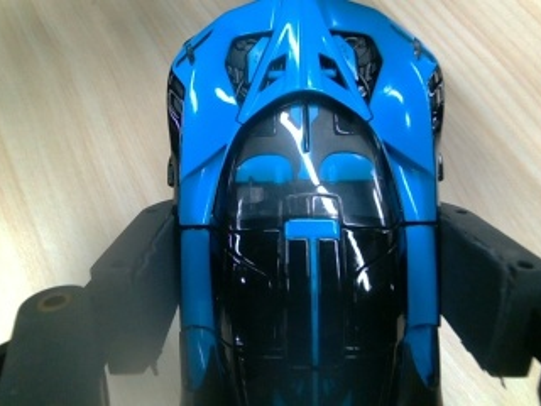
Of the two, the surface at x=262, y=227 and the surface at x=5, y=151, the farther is the surface at x=5, y=151.
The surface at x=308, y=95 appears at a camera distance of 7.9 cm.
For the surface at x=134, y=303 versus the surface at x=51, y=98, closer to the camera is the surface at x=134, y=303.
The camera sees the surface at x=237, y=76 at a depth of 8.2 cm.
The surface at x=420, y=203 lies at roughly 7.7 cm from the camera.
